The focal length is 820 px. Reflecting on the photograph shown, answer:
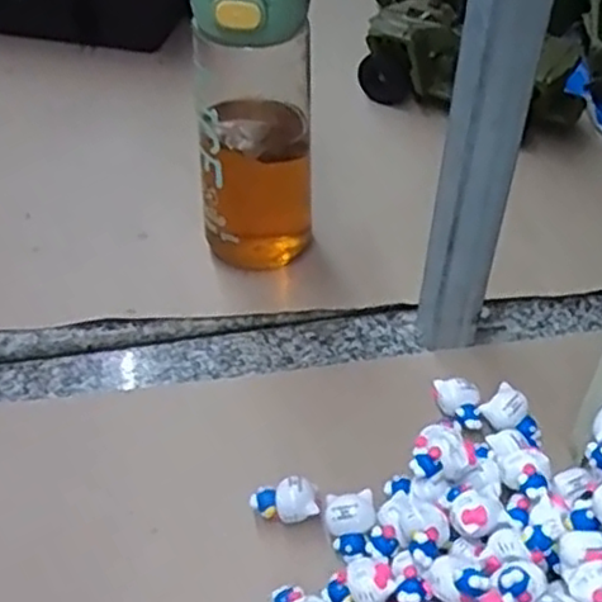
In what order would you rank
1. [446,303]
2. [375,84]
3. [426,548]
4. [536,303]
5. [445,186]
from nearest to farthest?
[426,548] < [445,186] < [446,303] < [536,303] < [375,84]

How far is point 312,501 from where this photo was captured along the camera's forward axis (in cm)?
41.9

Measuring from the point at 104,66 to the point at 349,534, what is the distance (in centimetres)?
59.6

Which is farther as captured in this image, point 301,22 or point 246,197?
point 246,197

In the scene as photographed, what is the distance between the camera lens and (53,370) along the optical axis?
19.96 inches

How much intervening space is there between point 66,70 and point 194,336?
45.0 cm

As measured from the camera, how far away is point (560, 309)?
551 mm

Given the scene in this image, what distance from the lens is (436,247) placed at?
0.48m

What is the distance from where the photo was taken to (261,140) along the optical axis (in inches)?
20.30

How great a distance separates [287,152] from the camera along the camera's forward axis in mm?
523

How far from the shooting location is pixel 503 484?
426 mm

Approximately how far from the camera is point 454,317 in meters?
0.51

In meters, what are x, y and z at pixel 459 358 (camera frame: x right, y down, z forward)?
(0.103, 0.037, 0.528)

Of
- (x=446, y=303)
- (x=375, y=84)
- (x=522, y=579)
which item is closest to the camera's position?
(x=522, y=579)

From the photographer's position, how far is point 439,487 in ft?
1.38

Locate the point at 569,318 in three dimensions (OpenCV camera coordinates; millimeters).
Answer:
(182, 12, 549)

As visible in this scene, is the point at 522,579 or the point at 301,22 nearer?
the point at 522,579

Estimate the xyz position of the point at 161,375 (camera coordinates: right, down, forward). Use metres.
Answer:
(-0.085, 0.046, 0.510)

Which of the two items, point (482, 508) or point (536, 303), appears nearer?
point (482, 508)

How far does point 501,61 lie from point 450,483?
21.3 cm

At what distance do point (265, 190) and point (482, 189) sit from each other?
16.1cm

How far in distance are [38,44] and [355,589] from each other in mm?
652

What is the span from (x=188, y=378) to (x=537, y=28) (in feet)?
0.92
